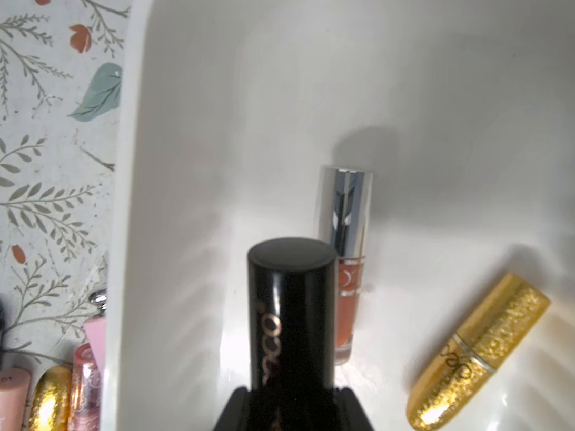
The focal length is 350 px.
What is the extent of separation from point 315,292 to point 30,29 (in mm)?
181

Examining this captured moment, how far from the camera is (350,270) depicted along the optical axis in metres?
0.14

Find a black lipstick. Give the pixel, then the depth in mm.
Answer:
[293, 312], 75 mm

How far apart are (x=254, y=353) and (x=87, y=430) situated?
15.0 centimetres

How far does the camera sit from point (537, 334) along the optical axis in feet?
0.49

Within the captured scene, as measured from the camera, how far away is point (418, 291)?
0.16 m

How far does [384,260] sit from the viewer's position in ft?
0.51

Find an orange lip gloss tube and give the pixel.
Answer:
(345, 276)

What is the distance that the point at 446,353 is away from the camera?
149mm

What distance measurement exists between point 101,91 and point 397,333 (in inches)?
6.73

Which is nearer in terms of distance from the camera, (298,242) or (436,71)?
(298,242)

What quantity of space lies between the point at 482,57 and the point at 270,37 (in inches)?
3.30

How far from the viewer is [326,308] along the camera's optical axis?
0.08m

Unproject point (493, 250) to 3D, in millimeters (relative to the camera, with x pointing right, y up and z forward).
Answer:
(88, -14, 148)

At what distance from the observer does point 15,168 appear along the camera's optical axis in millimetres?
178

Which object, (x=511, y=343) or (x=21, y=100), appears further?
(x=21, y=100)

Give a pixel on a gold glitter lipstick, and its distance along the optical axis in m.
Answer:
[481, 351], 0.141 m

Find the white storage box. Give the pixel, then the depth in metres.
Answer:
[127, 182], 0.100 metres

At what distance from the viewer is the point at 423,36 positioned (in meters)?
0.14

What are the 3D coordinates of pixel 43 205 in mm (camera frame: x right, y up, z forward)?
(-119, 5, 179)

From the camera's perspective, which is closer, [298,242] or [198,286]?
[298,242]
